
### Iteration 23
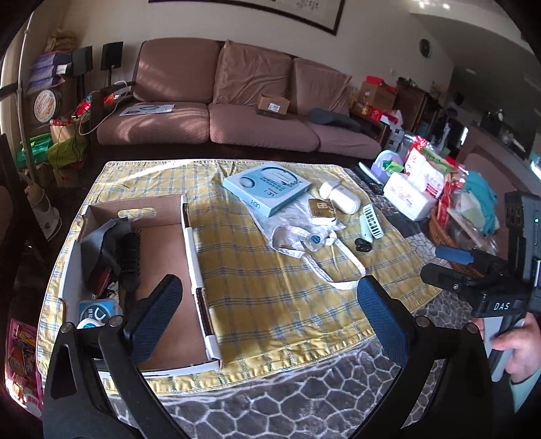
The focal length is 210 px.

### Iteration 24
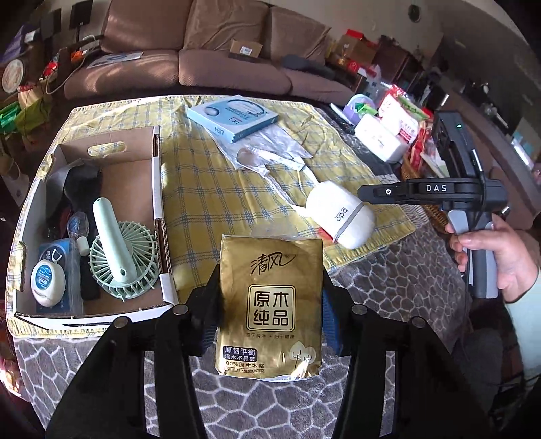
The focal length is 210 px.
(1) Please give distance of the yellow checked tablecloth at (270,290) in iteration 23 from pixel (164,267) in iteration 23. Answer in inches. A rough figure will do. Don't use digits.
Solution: six inches

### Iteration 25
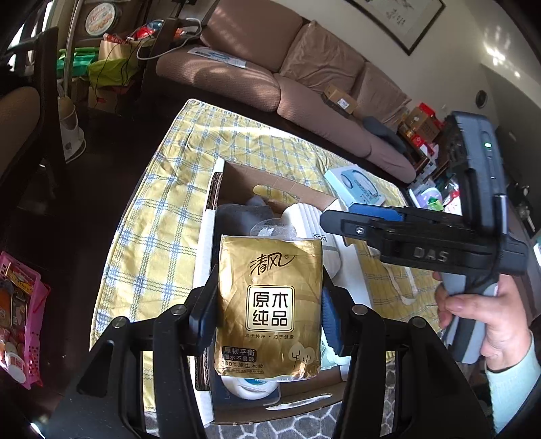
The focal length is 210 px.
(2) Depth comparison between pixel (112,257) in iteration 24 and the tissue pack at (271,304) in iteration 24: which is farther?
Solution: pixel (112,257) in iteration 24
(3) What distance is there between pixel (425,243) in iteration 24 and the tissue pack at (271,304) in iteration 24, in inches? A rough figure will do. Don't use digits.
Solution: nineteen inches
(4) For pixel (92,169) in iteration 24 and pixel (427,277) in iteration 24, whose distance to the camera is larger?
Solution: pixel (427,277) in iteration 24
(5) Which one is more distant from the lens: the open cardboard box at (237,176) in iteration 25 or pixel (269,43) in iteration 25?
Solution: pixel (269,43) in iteration 25
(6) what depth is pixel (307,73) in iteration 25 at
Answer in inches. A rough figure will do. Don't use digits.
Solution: forty-five inches
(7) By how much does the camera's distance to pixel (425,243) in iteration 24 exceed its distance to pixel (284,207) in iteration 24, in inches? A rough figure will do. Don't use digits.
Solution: three inches
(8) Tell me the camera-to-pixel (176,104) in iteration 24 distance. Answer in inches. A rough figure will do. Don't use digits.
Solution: seventeen inches
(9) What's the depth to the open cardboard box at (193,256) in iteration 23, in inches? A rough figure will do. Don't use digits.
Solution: nine inches
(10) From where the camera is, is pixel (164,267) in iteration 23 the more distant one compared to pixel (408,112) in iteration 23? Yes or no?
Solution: no
